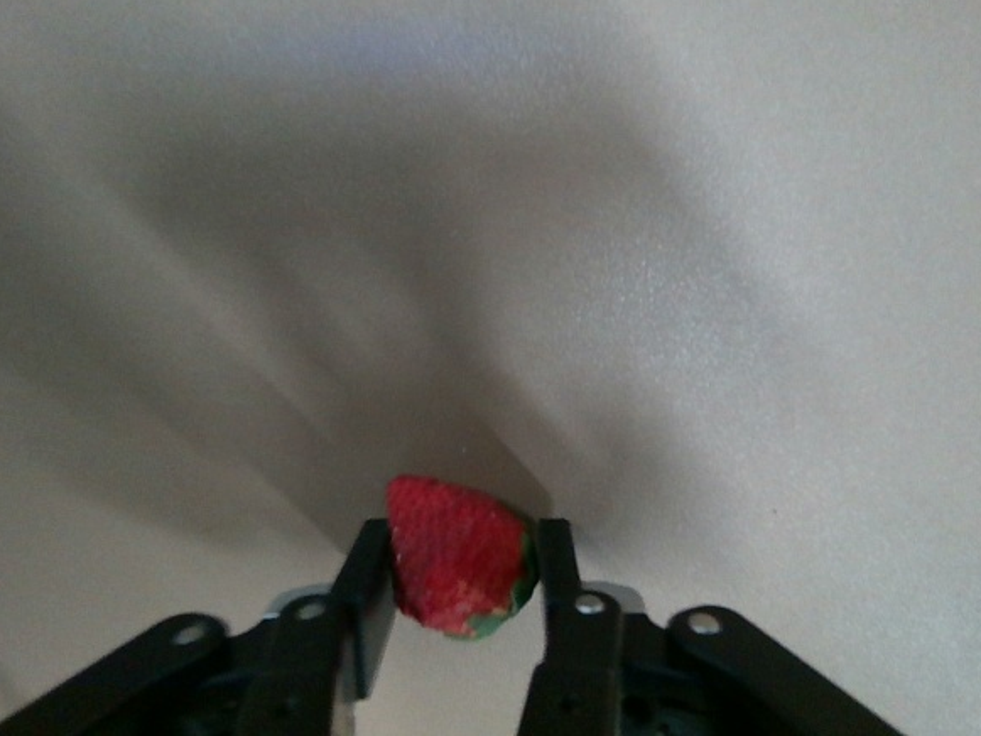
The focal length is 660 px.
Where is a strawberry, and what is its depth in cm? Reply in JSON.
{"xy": [463, 549], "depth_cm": 13.5}
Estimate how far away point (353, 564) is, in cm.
12.7
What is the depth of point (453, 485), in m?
0.149
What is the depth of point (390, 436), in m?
0.148
